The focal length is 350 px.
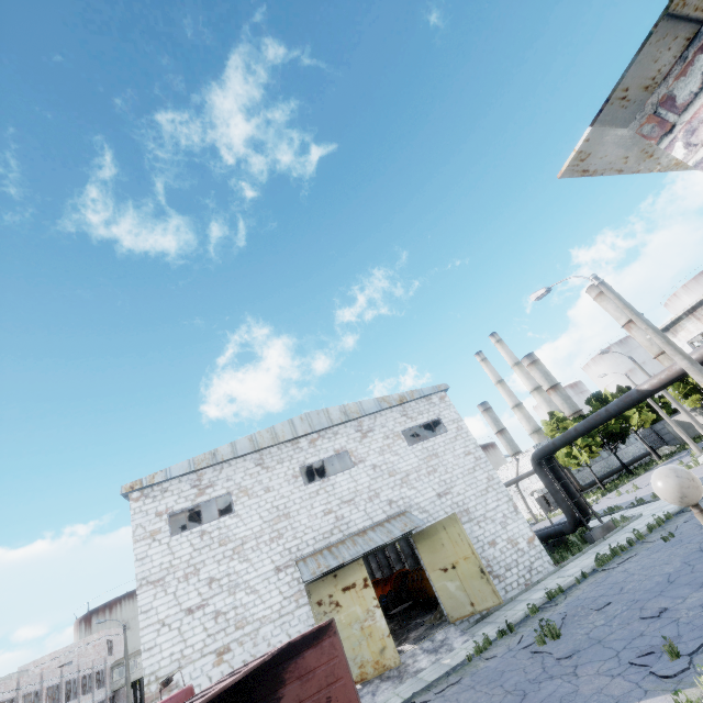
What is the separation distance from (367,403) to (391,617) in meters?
16.1

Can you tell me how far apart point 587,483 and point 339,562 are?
42299mm

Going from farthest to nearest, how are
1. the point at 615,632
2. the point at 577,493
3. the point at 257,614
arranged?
the point at 577,493
the point at 257,614
the point at 615,632

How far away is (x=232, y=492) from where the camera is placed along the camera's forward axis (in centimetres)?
1753

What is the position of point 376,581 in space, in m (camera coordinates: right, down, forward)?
(2.48, 23.08, 35.25)

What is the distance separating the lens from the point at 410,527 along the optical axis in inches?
653

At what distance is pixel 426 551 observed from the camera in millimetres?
17125

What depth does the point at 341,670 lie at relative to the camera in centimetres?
895

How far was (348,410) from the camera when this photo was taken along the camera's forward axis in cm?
2106

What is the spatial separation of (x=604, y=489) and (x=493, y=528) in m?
29.9

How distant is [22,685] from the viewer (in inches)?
1366

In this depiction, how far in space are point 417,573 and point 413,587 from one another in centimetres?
111

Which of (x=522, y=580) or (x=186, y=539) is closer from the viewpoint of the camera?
(x=186, y=539)

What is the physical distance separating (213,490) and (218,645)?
611 cm

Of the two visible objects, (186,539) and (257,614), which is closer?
(257,614)

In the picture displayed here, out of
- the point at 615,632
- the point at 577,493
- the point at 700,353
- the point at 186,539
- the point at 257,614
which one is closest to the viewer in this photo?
the point at 615,632

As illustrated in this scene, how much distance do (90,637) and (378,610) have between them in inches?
2567

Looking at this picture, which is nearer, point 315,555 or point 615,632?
point 615,632

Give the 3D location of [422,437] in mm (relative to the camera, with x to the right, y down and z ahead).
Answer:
(5297, 6447, 26281)

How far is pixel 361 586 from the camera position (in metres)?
15.1

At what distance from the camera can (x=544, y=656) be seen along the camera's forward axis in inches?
384

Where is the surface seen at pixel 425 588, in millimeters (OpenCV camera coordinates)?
(4601, 14689, 21812)

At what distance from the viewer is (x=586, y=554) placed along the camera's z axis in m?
18.0
